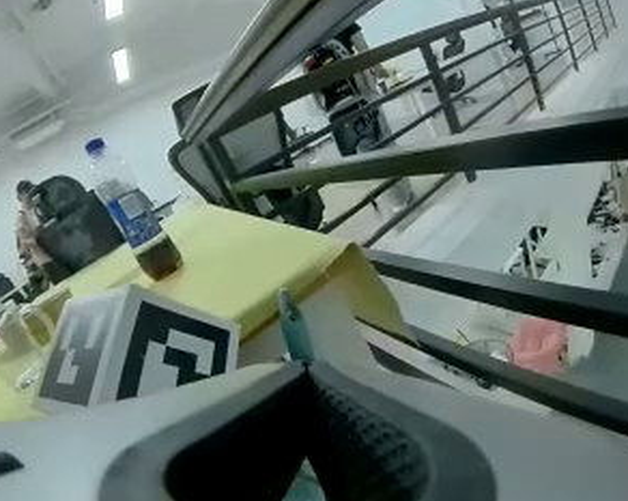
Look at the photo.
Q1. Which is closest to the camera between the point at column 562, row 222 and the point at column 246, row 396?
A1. the point at column 246, row 396

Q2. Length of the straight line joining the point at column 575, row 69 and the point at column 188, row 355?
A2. roughly 414.1 cm

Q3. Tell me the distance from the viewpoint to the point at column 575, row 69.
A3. roughly 254.0 cm

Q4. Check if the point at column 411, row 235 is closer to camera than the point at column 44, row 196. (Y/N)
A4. N

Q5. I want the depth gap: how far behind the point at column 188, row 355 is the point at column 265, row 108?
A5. roughly 91.6 cm

